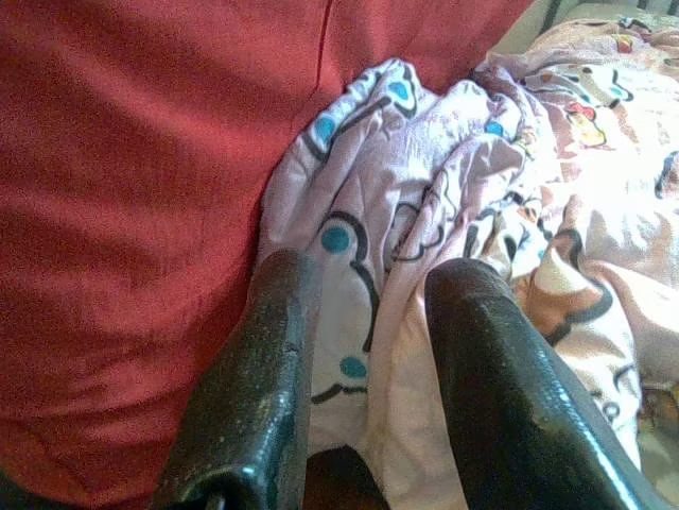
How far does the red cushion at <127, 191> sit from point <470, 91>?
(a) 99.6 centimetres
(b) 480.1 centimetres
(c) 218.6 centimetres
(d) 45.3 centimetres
(d)
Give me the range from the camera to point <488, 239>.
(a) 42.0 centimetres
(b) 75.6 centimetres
(a)
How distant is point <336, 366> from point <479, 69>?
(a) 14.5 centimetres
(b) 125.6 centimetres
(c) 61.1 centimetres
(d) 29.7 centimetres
(c)
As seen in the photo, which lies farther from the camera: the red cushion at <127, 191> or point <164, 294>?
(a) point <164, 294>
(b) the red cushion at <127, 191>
(a)
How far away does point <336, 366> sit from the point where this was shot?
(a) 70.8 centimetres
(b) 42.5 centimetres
(b)
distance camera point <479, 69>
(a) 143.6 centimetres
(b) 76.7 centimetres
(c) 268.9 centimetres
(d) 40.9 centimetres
(b)
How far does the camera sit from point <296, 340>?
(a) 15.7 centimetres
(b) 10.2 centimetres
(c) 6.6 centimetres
(c)
